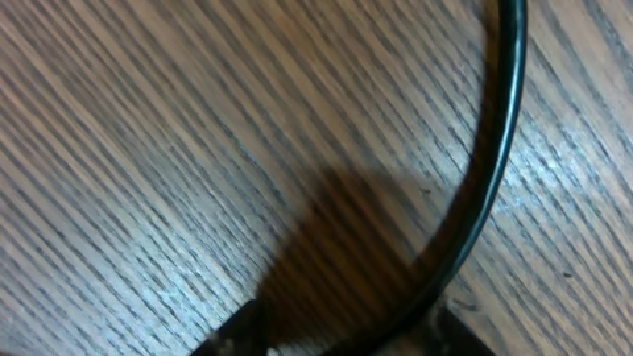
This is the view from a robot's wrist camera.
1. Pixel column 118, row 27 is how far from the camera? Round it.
9 cm
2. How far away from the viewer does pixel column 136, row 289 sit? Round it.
10 cm
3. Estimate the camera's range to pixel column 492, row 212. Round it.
9 cm
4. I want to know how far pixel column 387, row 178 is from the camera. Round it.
9 cm
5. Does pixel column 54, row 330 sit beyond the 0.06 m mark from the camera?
yes
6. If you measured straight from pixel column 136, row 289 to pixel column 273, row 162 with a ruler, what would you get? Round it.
4 cm
